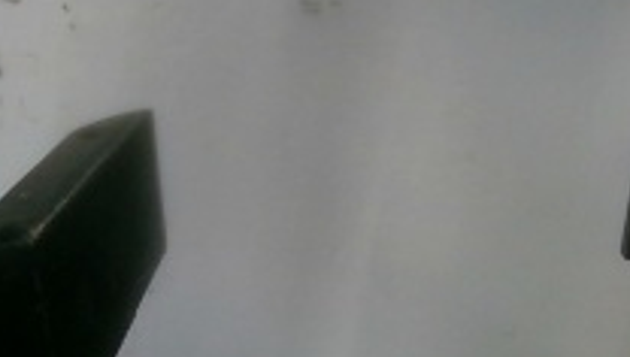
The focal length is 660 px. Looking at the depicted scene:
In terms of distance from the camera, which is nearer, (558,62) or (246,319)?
(558,62)

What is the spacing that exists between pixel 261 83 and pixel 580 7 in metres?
0.13

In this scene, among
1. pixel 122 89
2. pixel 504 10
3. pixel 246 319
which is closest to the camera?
pixel 504 10

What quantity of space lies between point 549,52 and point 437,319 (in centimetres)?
12.4

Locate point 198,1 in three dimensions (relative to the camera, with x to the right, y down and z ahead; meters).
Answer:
(-0.048, -0.073, 0.266)

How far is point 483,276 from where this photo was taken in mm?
286

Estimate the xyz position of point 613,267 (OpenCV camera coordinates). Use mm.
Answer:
(128, 38, 281)

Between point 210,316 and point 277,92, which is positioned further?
point 210,316

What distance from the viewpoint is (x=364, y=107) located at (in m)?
0.27

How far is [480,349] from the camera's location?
0.967ft

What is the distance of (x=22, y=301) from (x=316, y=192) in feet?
0.70

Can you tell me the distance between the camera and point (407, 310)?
0.29 metres

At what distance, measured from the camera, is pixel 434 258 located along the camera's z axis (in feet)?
0.94

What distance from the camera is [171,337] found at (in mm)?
305

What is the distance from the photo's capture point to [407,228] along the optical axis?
28.3cm

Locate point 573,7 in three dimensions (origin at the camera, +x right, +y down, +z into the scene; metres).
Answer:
(0.103, -0.068, 0.255)

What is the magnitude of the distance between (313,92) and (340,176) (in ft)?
0.12

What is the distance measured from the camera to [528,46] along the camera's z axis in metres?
0.26

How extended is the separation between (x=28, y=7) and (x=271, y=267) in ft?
0.49

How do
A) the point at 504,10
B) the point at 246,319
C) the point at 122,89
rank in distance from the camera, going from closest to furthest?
the point at 504,10 → the point at 122,89 → the point at 246,319

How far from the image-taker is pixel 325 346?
0.30m

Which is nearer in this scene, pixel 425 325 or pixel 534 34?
pixel 534 34

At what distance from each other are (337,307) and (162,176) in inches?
3.77
